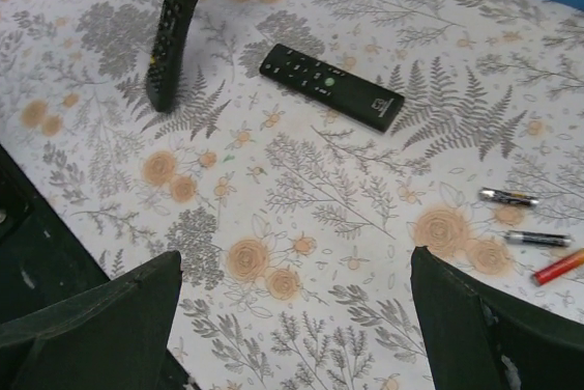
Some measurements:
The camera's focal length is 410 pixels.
**Give your best guess for how wide the remote control at pixel x=372, y=104 is.**
Around 3.6 cm

**Guess how far the remote control at pixel x=372, y=104 is from the lens.**
Around 37.4 cm

